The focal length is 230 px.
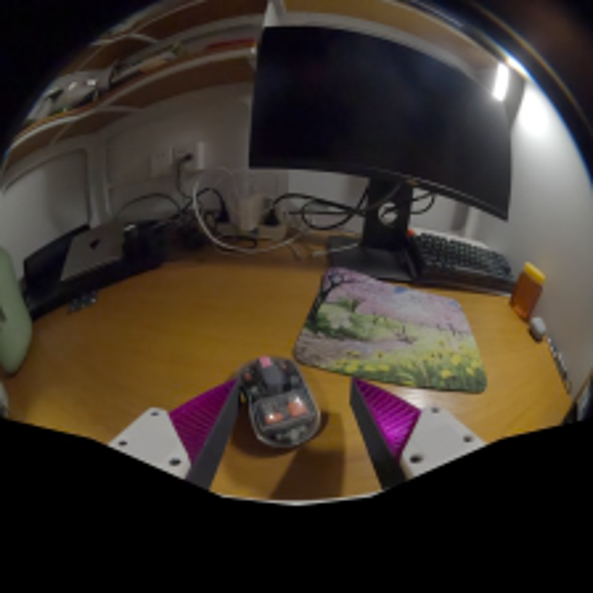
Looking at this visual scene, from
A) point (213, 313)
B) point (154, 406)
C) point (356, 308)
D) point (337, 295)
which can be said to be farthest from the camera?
point (337, 295)

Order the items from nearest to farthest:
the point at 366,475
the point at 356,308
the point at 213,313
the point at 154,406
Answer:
the point at 366,475
the point at 154,406
the point at 213,313
the point at 356,308

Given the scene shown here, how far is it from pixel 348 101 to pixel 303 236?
35.4 centimetres

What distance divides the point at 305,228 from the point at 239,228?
0.176 metres

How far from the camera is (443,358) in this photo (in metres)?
0.251

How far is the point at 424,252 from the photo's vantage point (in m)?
0.401

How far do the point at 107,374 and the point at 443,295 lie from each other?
55.6 cm

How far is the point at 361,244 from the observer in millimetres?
505

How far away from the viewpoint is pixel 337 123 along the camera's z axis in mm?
285

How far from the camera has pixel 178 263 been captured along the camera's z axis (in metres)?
0.427

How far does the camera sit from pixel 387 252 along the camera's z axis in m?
0.492

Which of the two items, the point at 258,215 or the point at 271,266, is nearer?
the point at 271,266

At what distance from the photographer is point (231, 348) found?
10.21 inches

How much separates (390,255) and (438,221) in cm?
31.8

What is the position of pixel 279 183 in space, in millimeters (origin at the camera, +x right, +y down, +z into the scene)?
(-45, -287, 548)

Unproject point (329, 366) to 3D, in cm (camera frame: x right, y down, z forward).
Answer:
(3.6, 7.7, 24.3)

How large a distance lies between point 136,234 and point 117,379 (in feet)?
0.997

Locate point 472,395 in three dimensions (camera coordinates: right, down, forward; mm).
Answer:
(216, 123, 200)

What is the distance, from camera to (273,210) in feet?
1.761

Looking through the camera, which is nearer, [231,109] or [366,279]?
[366,279]

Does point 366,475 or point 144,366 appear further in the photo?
point 144,366

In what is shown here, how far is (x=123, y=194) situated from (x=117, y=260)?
17.70 inches

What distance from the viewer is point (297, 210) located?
59.2 centimetres
